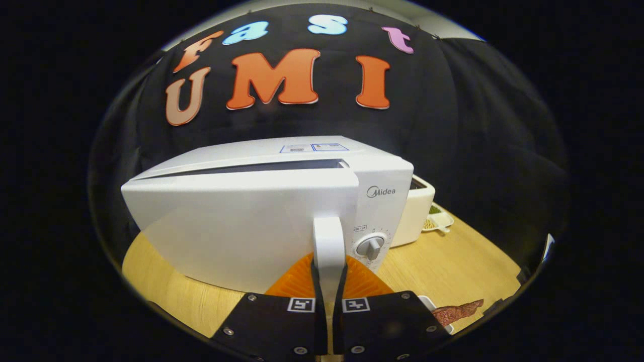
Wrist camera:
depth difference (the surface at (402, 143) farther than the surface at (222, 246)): 19.9 in
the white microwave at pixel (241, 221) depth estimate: 4.8 in
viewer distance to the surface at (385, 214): 6.7 in
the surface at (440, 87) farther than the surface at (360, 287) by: 17.2 in
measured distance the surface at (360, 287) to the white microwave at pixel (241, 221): 4.2 in
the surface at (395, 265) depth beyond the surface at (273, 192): 6.9 in
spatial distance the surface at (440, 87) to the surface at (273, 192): 37.3 in
